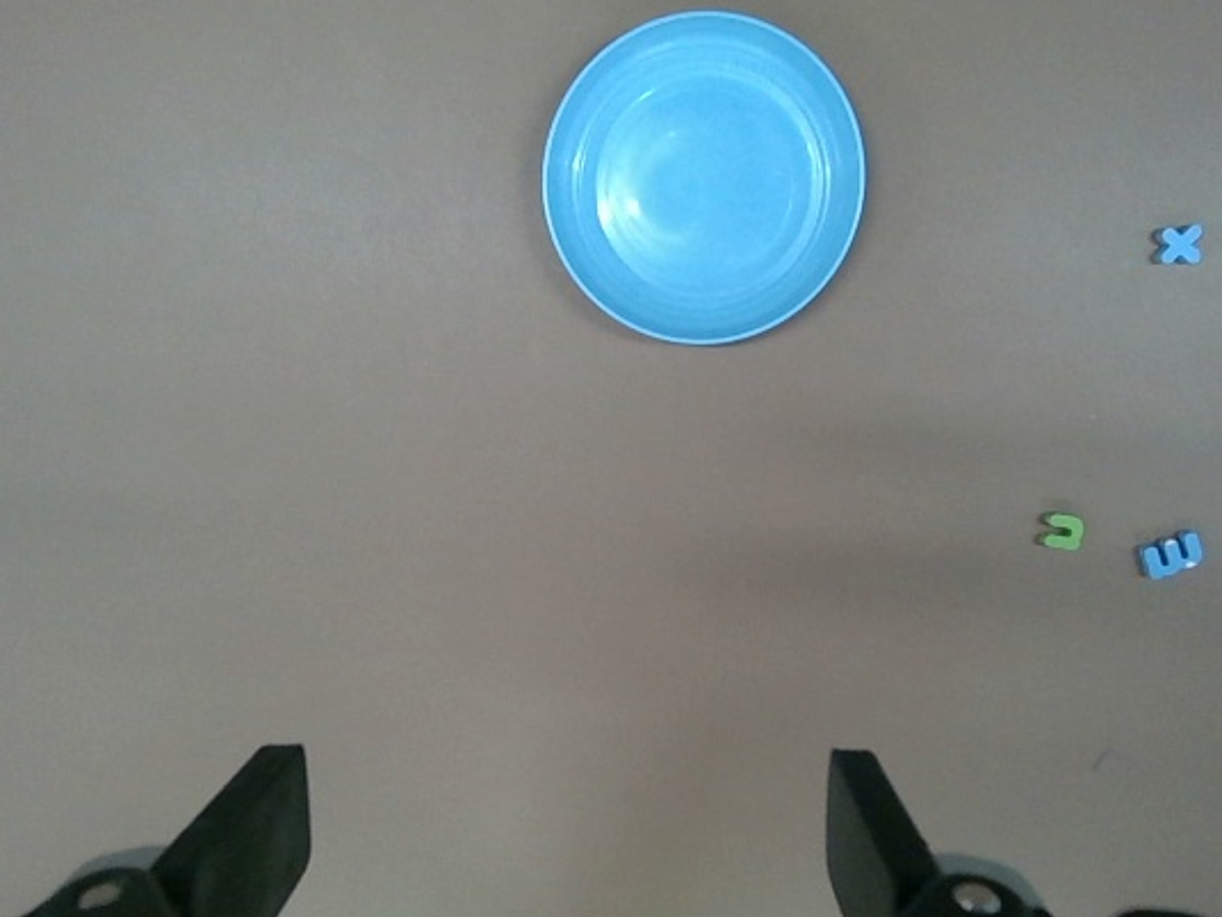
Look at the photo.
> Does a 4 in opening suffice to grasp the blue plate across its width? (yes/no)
no
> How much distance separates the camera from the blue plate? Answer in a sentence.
From the viewpoint of this photo, the blue plate is 22.2 in away.
